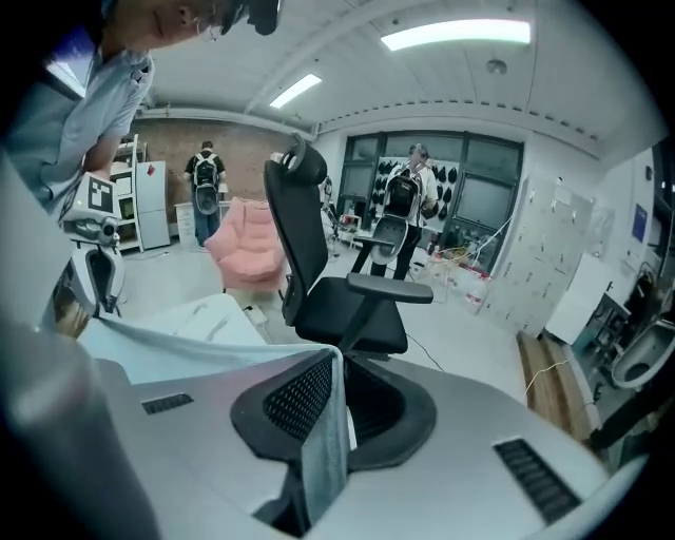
So how far away from us is the surface at (331, 138) in this picture?
(A) 10.3 feet (B) 20.2 feet
(A) 10.3 feet
Quick check: how far is the surface at (365, 159) from the surface at (331, 138)?
(A) 4.9 feet (B) 7.1 feet (C) 3.4 feet
(C) 3.4 feet
Is distance camera to the surface at (365, 159) smaller than 21 feet?
(A) No (B) Yes
(B) Yes
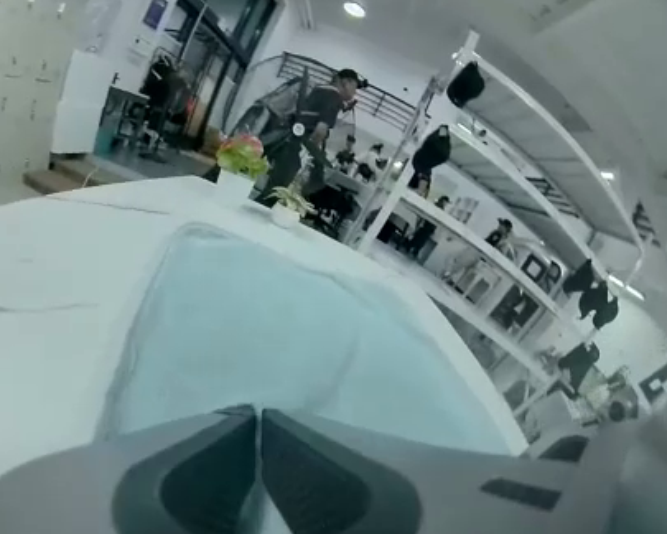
So how far away from us is the surface at (432, 332) in this picture?
(A) 0.7 feet (B) 5.6 feet (C) 2.8 feet (D) 1.4 feet
(D) 1.4 feet
Quick check: how far is the surface at (149, 73) from the surface at (106, 220)?
(A) 13.4 feet (B) 7.6 feet
(A) 13.4 feet
Is distance camera to the surface at (149, 73) smaller than 5 feet?
(A) No (B) Yes
(A) No
